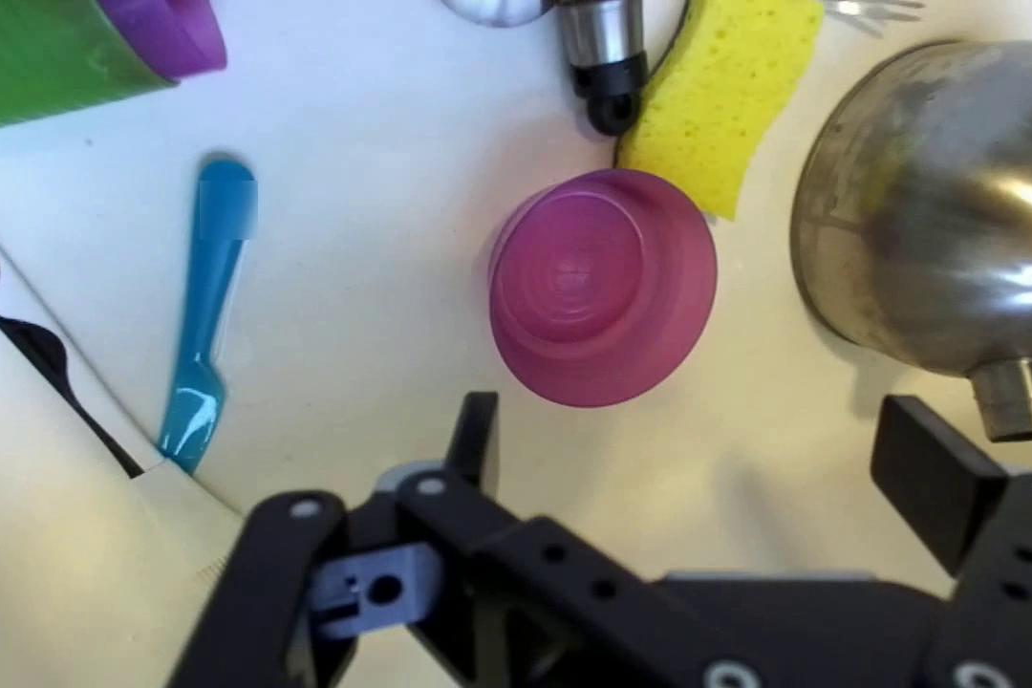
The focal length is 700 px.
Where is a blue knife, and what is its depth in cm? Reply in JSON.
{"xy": [208, 296], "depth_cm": 30.8}
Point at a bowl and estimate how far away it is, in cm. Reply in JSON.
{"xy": [566, 277], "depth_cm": 36.5}
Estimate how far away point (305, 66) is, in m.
0.290
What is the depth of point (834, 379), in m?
0.464
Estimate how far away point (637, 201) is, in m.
0.355
